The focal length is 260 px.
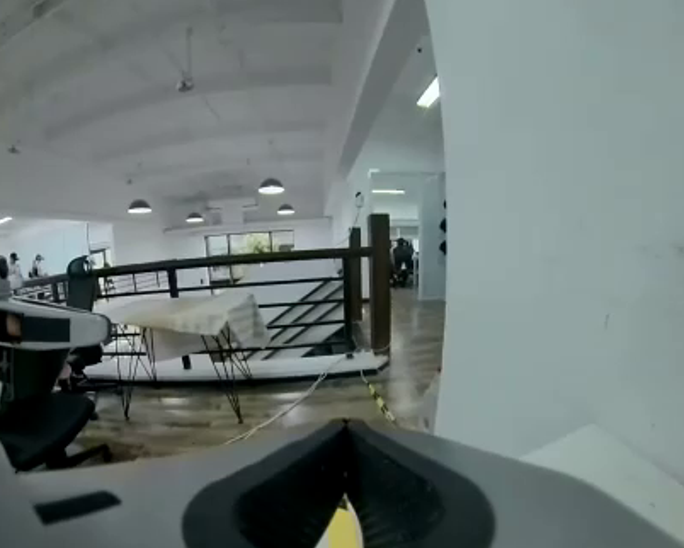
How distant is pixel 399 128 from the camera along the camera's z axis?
4363mm

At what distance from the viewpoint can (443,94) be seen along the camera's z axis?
28.60 inches

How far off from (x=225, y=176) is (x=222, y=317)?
15.982 ft

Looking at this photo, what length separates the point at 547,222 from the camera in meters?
0.412

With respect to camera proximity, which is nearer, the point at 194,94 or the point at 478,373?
the point at 478,373

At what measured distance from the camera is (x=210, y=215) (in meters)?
5.196

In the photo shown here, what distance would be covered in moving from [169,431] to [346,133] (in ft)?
9.998

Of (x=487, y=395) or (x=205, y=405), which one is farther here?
(x=205, y=405)

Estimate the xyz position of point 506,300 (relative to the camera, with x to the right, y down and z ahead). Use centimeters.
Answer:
(38.5, 5.7, 53.9)

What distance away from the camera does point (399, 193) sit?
4674mm

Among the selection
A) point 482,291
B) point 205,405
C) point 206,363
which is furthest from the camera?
point 206,363

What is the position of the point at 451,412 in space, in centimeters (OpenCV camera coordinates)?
(38.0, 47.6, 77.2)

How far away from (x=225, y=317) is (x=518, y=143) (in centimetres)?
138.9

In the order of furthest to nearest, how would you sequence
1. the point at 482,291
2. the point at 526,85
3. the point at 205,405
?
the point at 205,405 → the point at 482,291 → the point at 526,85

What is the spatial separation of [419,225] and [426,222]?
15.4 cm

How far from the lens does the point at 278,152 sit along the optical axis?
5.148 metres

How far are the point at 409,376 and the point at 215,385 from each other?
1636 mm

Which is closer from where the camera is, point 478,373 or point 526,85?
point 526,85

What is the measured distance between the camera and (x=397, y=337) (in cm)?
291.7

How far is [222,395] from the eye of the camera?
176.8 centimetres

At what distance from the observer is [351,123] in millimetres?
2247

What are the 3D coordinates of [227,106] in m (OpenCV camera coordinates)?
(-2.059, -3.047, 4.030)

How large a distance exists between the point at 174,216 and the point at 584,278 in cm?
649.8
